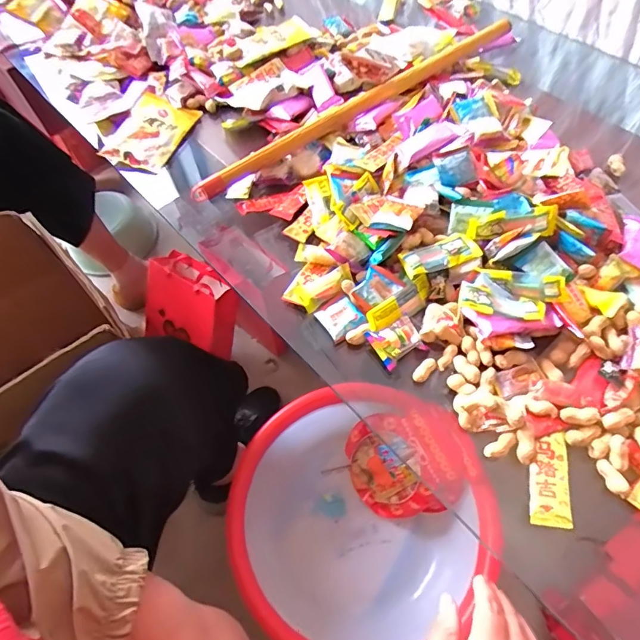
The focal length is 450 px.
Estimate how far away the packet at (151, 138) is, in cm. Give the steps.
Edges: (165, 97), (114, 165)
True size ≈ 13.8 cm
Size in pixels = √((165 - 114)² + (165 - 97)²) = 85 px
Distance from the camera = focal length × true size / size in pixels = 450 × 13.8 / 85 = 73.1 cm
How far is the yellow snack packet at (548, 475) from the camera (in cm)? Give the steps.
Edges: (550, 434), (558, 529)
True size ≈ 9.0 cm
Size in pixels = √((558 - 550)² + (529 - 434)²) = 95 px
Distance from the camera = focal length × true size / size in pixels = 450 × 9.0 / 95 = 42.6 cm
